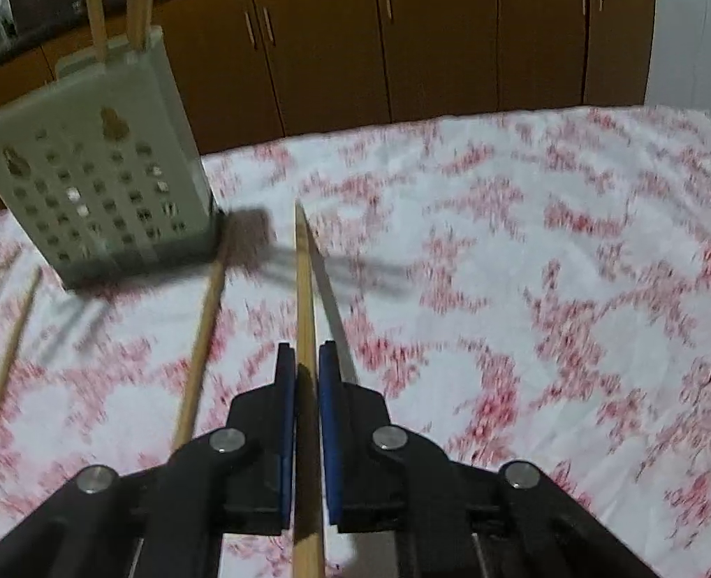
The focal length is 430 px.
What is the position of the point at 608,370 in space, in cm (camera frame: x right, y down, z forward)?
(12.8, 4.3, 18.7)

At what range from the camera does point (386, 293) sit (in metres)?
0.240

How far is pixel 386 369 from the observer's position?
206 millimetres

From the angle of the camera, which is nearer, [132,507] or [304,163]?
[132,507]

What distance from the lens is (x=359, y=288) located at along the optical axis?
0.802 ft

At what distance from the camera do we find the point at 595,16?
3.804 feet

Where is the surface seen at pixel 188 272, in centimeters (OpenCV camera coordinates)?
(-10.9, -1.0, 26.7)

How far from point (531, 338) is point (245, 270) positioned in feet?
0.567

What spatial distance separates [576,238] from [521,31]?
1351 millimetres

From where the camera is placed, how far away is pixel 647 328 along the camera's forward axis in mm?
199

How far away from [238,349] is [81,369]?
0.102 meters

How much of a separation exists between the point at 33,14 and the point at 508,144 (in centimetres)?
210.5

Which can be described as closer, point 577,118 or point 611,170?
point 611,170

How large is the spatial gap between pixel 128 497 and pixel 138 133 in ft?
0.643

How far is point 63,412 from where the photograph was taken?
0.642 ft

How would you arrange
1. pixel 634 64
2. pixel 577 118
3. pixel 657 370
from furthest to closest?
pixel 634 64, pixel 577 118, pixel 657 370

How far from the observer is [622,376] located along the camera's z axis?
18.3 centimetres

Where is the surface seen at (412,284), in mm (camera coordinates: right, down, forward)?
(32, -3, 243)

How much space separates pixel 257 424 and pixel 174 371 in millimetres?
152

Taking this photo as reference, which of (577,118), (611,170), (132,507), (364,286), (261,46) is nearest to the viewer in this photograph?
(132,507)

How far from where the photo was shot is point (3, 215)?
35.6 centimetres

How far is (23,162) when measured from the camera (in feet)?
0.605

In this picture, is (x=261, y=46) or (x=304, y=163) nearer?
(x=304, y=163)
